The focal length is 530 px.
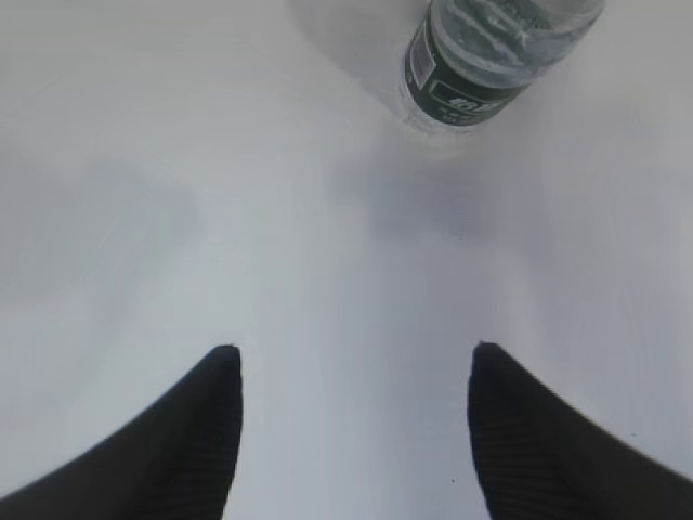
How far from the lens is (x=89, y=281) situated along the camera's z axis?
0.27 meters

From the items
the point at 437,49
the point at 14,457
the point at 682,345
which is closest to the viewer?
the point at 437,49

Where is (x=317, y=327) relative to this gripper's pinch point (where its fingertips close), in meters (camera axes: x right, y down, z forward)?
(-0.017, 0.013, 0.157)

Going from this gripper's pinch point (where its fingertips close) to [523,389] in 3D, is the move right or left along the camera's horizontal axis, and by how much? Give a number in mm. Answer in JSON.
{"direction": "right", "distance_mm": 29}

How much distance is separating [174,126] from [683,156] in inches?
11.07

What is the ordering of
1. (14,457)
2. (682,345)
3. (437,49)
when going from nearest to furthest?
(437,49)
(14,457)
(682,345)

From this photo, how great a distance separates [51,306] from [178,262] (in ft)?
0.21

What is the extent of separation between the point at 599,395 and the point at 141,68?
29.8 cm

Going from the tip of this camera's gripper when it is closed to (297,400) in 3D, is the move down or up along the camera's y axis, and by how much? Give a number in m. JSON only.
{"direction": "down", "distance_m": 0.049}

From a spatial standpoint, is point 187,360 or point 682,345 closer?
point 187,360

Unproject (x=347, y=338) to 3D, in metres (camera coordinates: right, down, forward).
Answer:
(0.000, 0.050, 0.278)

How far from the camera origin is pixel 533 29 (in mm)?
180

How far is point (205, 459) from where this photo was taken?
0.09 meters

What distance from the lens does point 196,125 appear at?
27.8 centimetres

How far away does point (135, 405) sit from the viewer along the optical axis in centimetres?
26.6

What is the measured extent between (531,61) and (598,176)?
13.0 centimetres

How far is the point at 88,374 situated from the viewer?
0.27 m

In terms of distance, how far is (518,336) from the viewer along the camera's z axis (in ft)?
0.94

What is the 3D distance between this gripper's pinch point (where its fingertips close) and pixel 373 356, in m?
0.16

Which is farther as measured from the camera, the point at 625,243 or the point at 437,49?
the point at 625,243

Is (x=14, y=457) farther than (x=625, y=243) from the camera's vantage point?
No

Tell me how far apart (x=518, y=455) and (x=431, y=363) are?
193 millimetres

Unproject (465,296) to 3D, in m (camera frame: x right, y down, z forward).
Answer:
(0.064, 0.029, 0.286)

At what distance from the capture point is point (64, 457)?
0.858ft

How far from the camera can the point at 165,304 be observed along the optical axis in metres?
0.27

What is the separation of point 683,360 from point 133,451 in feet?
1.02

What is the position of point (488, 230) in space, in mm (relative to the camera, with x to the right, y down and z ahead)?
(77, -7, 290)
